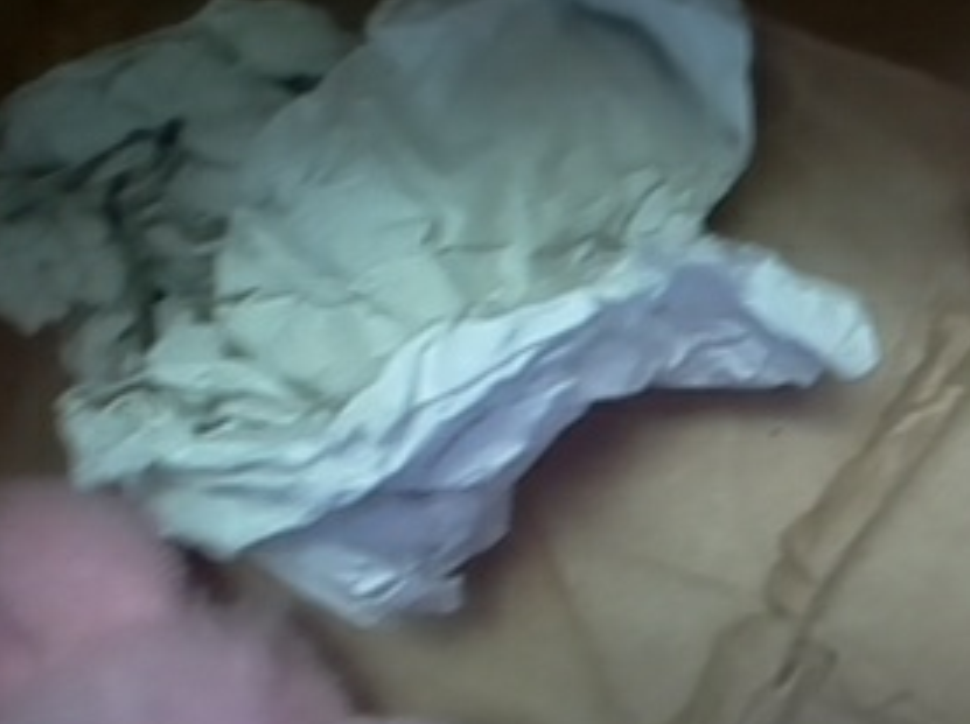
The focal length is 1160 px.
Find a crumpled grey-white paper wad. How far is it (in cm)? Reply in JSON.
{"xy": [386, 232], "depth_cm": 8.1}
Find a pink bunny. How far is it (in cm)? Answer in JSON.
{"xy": [229, 722], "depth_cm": 9.7}
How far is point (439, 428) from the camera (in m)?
0.07
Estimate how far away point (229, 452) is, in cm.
7.3
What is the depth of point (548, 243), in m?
0.09
